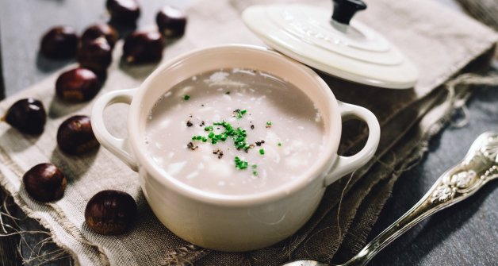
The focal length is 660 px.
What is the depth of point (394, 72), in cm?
37.1
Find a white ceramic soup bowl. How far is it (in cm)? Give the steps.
Pixel: (232, 209)
Edges: (97, 137), (363, 163)
Span in pixels = sqrt((363 - 97)^2 + (163 - 137)^2) = 267 px
Actual span: about 12.9 cm
Depth = focal length * actual span / span in pixels = 660 * 12.9 / 267 = 31.9 cm
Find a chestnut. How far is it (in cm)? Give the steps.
Pixel: (110, 212)
Edges: (85, 219), (135, 205)
Span in pixels = sqrt((135 - 85)^2 + (219 - 205)^2) = 52 px
Actual span: about 2.7 cm
Depth = focal length * actual span / span in pixels = 660 * 2.7 / 52 = 34.3 cm
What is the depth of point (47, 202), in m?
0.35
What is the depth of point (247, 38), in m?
0.45
